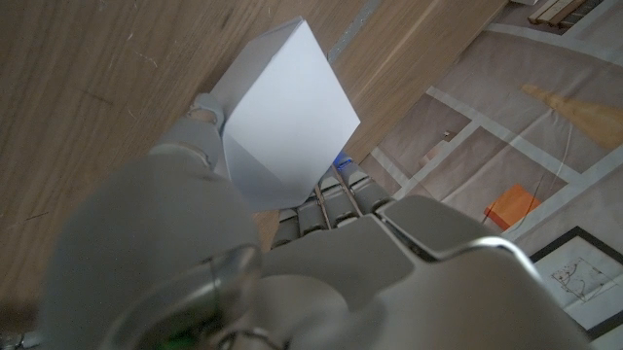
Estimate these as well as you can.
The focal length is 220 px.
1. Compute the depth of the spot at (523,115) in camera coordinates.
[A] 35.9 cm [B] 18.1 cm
A
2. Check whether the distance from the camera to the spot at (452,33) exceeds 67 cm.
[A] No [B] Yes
A
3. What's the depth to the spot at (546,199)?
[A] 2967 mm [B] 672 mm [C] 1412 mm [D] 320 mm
D
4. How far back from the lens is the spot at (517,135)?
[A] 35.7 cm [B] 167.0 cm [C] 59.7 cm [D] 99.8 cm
A
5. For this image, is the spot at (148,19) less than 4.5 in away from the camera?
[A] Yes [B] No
B
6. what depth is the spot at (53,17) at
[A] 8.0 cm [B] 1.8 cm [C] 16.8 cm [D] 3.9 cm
C
